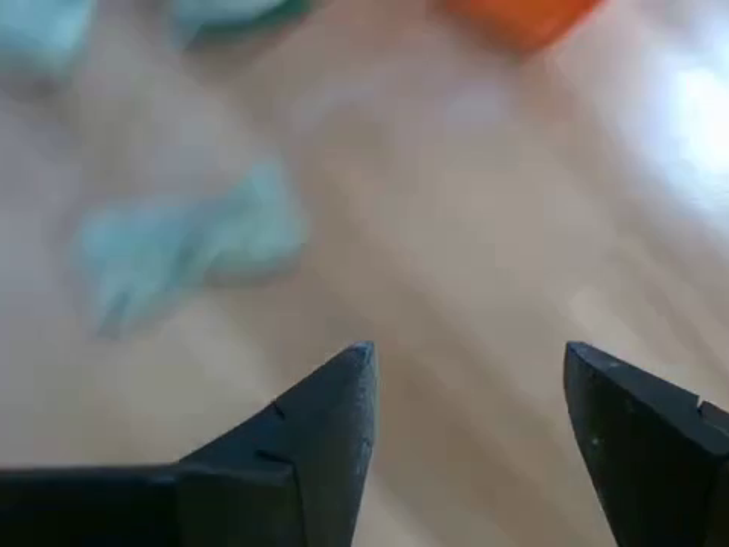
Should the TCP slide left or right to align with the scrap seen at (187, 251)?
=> I'd say left.
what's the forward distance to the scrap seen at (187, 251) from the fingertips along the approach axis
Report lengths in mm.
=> About 49 mm.
